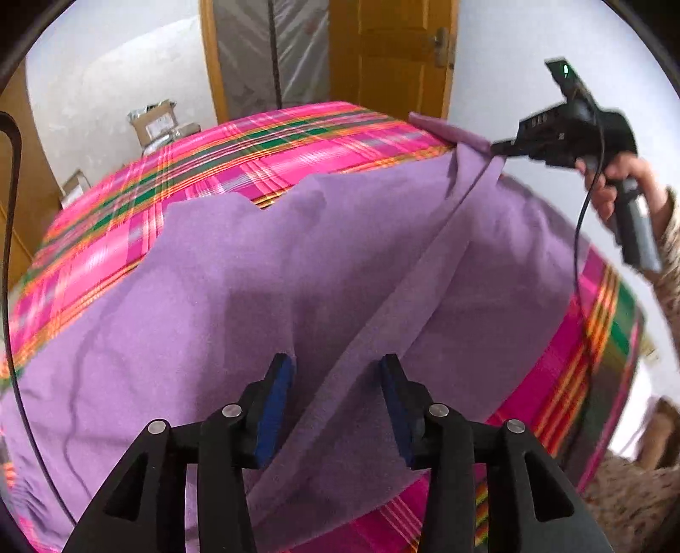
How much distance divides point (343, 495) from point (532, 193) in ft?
1.20

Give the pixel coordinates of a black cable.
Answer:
[577,242]

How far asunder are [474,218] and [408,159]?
0.15 m

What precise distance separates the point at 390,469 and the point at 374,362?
2.09 inches

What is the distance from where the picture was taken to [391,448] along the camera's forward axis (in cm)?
10.3

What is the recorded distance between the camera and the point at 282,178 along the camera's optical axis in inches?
10.51

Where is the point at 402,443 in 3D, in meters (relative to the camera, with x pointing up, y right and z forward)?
(-0.049, 0.020, 0.073)

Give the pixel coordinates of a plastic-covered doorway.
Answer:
(271, 51)

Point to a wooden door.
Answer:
[391,55]

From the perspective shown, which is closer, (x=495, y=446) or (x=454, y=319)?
(x=495, y=446)

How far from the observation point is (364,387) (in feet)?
0.38

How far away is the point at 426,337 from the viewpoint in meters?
0.14

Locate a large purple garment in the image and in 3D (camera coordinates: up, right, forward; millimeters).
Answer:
(238,289), at (2, -60, 150)

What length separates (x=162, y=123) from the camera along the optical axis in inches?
31.10

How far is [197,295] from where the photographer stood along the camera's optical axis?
15.1cm

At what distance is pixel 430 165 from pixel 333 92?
173.6 cm

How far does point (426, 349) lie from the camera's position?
13.5cm

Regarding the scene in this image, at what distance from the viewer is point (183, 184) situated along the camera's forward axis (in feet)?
0.92

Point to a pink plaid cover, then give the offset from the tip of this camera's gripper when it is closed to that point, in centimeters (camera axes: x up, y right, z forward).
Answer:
(263,157), offset (21.4, -10.0, 17.8)

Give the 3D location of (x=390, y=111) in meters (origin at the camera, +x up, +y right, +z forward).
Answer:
(0.919, 0.265, 1.091)

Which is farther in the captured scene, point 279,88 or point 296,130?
point 279,88
